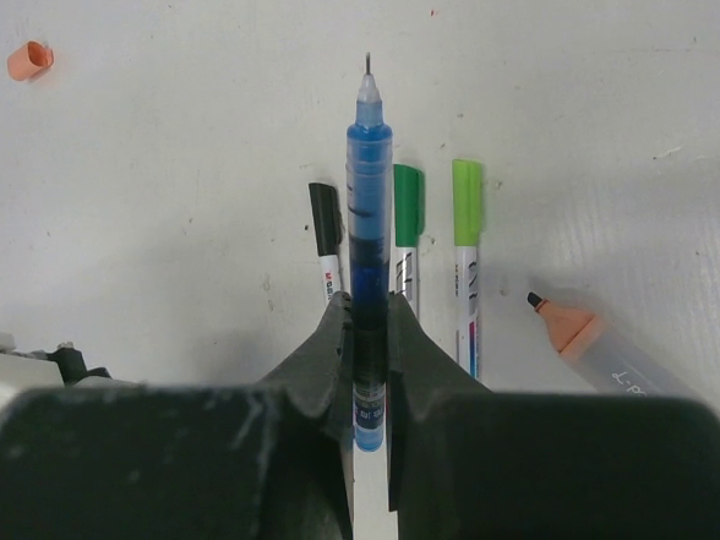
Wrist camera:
If the camera faces along -z, as in OpenGL, which would have the larger z coordinate, the green pen at (409, 179) or the blue pen at (369, 153)?

the blue pen

To bring the camera into contact with one of the green pen at (409, 179) or the blue pen at (369, 153), which needs less travel?

the blue pen

To keep clear of the lime pen at (467, 172), which way should the gripper head, right or left, from the camera's view?

left

